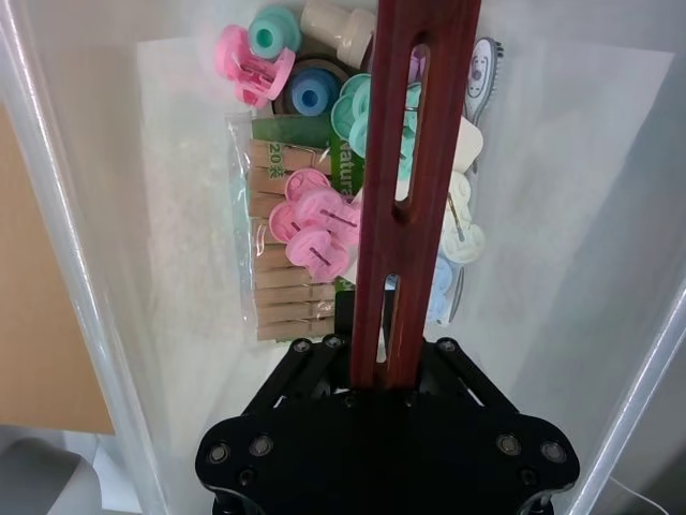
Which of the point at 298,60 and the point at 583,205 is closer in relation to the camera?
the point at 298,60

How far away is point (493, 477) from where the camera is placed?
101mm

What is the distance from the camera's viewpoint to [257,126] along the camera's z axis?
240 mm

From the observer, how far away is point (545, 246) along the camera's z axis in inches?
11.89

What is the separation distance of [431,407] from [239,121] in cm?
20.8

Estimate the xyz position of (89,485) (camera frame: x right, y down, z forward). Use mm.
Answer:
(-312, 281, 516)

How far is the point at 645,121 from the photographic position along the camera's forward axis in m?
0.244

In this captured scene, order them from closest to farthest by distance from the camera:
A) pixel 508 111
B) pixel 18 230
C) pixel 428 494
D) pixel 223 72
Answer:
pixel 428 494
pixel 223 72
pixel 508 111
pixel 18 230

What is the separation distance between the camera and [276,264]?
0.871 feet

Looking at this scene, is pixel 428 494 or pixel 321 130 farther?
pixel 321 130

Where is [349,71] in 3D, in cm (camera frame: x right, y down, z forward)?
(0.5, -10.5, 23.6)

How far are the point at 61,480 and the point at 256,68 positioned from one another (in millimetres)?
520

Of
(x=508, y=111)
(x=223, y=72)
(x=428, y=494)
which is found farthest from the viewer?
(x=508, y=111)

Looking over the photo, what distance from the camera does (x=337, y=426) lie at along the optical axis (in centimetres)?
11.5

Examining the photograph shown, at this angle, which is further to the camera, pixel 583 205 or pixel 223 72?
pixel 583 205

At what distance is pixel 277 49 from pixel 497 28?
126mm

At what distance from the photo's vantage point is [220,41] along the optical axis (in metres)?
0.215

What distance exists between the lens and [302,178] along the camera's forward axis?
0.245m

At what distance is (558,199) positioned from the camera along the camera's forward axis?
28.2 cm

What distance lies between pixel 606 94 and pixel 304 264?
201mm

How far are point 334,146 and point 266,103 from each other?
0.049 m

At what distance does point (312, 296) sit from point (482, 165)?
14.3cm

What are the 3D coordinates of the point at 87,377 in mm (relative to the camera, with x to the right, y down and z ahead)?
(-249, 117, 409)
